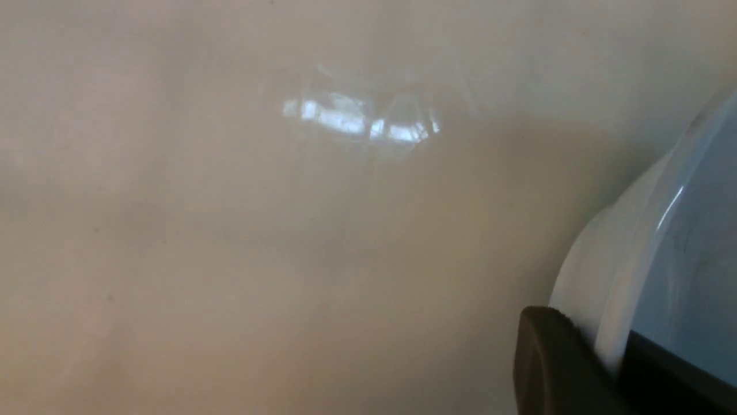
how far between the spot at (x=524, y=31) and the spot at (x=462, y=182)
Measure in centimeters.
Around 4.7 centimeters
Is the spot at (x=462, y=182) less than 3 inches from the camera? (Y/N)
N
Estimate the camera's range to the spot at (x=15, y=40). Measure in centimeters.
Around 10.6 centimeters
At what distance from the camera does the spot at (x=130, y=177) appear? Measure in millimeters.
Around 115 millimeters
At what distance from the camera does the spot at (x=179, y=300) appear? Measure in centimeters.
Around 12.1 centimeters
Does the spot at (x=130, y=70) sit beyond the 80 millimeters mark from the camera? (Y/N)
Y
